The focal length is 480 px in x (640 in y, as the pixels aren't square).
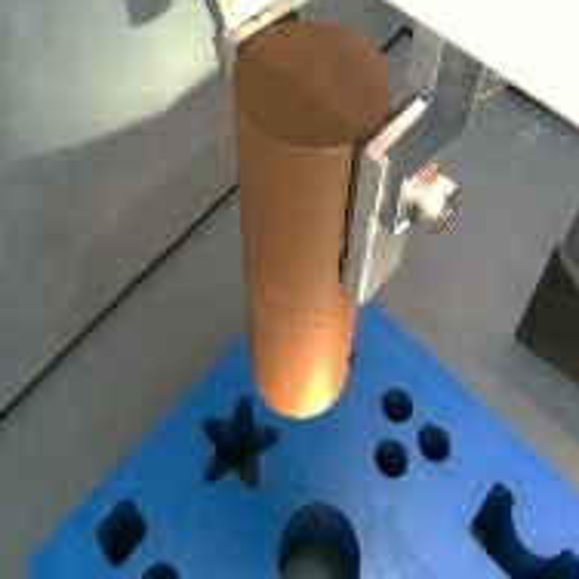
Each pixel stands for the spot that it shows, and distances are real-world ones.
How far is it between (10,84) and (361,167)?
1.076 ft

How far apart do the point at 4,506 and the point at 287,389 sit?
24.5cm

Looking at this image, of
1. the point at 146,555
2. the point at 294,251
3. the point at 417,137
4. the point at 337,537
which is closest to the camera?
the point at 417,137

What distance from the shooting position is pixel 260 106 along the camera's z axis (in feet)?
0.391

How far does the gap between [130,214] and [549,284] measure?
31.4 centimetres

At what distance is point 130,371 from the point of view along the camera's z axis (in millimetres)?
359

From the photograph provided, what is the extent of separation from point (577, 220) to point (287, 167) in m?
0.366

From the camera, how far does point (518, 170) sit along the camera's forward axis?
1.525 feet

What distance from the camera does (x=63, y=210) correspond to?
362mm

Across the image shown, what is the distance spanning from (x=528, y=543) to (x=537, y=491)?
2.4 cm

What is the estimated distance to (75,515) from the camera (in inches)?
10.06

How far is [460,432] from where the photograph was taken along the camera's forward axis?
27.8cm

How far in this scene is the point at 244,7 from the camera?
0.431ft

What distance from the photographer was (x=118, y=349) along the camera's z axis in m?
0.368

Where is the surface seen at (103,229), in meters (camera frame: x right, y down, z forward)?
(-0.147, -0.035, 0.379)

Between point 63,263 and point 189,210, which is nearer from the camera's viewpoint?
point 63,263

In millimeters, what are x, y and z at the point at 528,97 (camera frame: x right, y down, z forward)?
(255, -154, 522)

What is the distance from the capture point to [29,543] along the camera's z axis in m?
0.296

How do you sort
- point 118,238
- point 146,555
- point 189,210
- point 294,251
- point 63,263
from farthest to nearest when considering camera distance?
point 189,210, point 118,238, point 63,263, point 146,555, point 294,251

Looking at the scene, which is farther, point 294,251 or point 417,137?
point 294,251

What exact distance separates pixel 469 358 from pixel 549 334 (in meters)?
0.056

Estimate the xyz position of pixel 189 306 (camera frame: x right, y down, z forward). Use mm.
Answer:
(-81, 10, 388)

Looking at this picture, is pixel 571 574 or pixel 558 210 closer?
pixel 571 574
